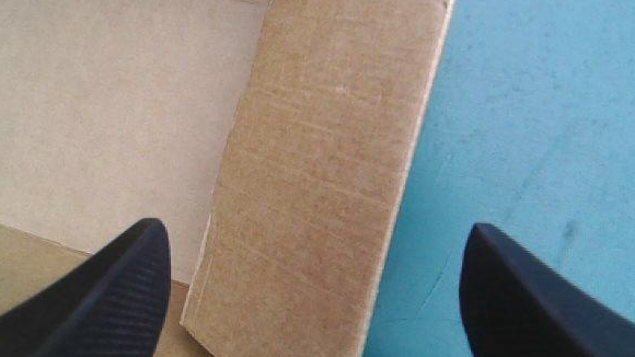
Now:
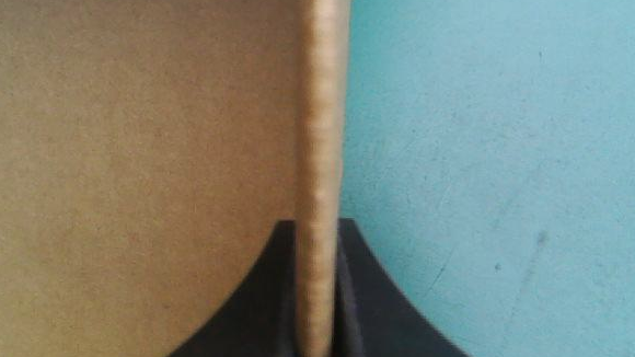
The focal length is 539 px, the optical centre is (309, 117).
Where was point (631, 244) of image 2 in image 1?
out of view
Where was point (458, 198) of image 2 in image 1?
[456, 180]
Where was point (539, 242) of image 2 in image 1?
[566, 235]
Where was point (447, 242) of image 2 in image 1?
[443, 240]
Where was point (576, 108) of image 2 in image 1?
[623, 42]
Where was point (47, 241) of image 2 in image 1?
out of view
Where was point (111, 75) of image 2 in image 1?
out of view
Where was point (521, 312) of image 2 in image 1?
hidden
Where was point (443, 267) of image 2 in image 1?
[439, 274]
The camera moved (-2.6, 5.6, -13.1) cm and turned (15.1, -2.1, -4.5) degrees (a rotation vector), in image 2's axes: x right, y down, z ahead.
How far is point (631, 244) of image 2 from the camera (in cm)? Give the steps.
Same point in image 1: out of view, so can't triangulate
Depth ≈ 37.5 cm
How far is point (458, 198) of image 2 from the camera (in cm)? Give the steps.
Same point in image 1: (456, 180)
Lens distortion: small
Corrected for the turn = (456, 180) rotated by (-15.1, 2.1, 4.5) degrees = (477, 347)
Shift in y = 347 − 198 = 149 px
Pixels from centre = 347 − 117 = 230 px
Depth = (focal length × move down − pixels from centre × move ahead) ÷ shift = (539 × 5.6 − 230 × (-13.1)) ÷ 149 = (3018.4 − (-3013)) ÷ 149 = 6031.4 ÷ 149 = 40.5 cm
